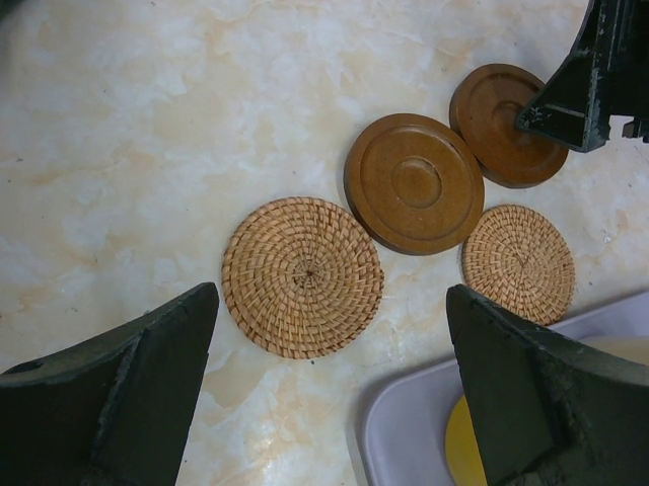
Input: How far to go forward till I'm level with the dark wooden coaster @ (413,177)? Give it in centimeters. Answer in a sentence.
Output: Looking down the gripper's axis, the fingertips are behind the dark wooden coaster @ (413,177) by 14.6 cm.
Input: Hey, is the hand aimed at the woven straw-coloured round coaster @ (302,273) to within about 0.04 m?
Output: nope
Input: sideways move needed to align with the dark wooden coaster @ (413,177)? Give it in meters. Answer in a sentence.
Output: Taken left-right from the claw, the dark wooden coaster @ (413,177) is located 0.060 m to the right.
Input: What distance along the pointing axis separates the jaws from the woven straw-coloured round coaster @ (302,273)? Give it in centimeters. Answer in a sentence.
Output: In the gripper's forward direction, the gap from the tips to the woven straw-coloured round coaster @ (302,273) measures 7.1 cm.
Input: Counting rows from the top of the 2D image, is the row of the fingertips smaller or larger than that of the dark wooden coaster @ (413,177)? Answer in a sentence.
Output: The row number is larger for the fingertips.
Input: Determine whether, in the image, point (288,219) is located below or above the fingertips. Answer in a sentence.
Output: In the image, point (288,219) is above the fingertips.
